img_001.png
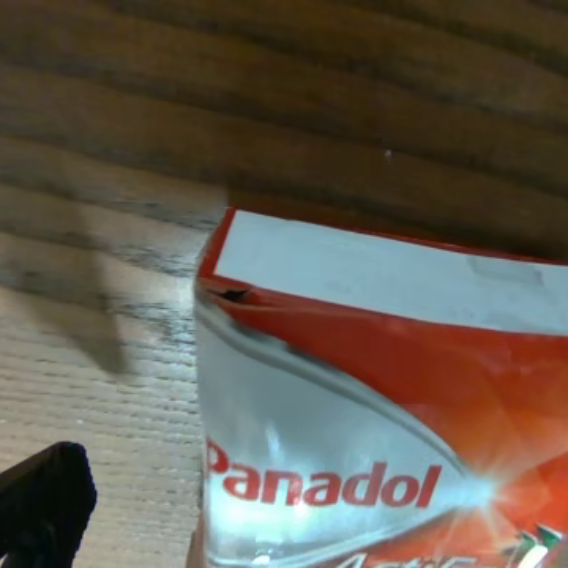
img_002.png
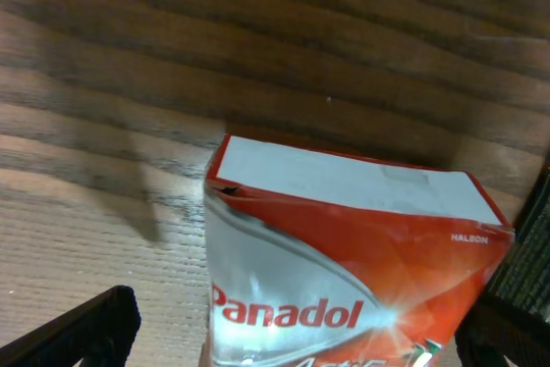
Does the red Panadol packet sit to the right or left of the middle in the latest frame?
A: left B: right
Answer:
B: right
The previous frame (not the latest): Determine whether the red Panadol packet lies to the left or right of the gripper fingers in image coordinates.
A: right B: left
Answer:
A: right
